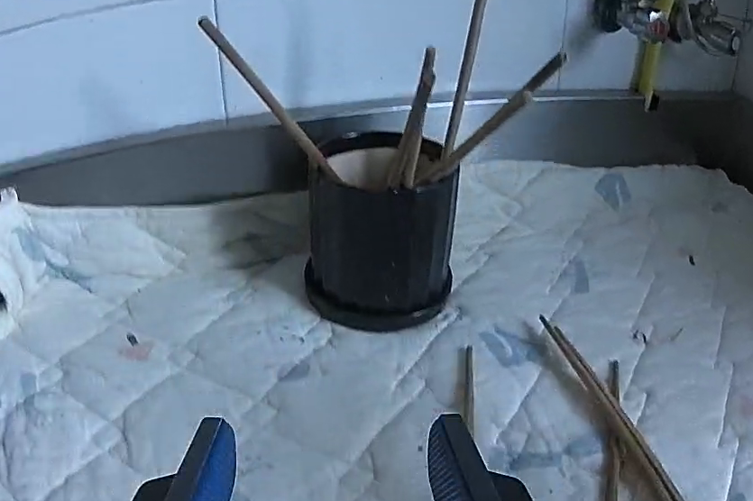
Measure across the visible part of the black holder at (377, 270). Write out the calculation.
True size ≈ 9.8 cm
Opposite edges: (311, 244), (450, 251)
Size in the image = √((450 − 311)² + (251 − 244)²) = 139 px
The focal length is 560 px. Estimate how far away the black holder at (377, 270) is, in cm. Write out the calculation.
Distance = focal length × true size / size in the image = 560 × 9.8 / 139 = 39.5 cm
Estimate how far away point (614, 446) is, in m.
0.30
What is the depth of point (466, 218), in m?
0.50
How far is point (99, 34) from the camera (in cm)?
36.8
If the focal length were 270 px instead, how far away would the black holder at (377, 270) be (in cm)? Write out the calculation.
Distance = focal length × true size / size in the image = 270 × 9.8 / 139 = 19.0 cm
